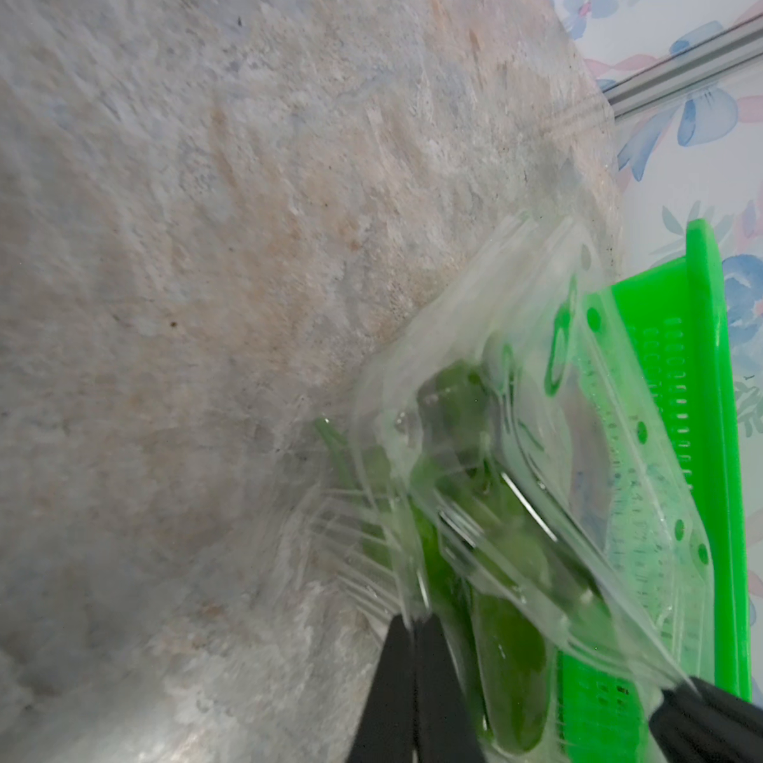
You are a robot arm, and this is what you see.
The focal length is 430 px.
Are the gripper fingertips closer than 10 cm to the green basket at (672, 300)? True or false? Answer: False
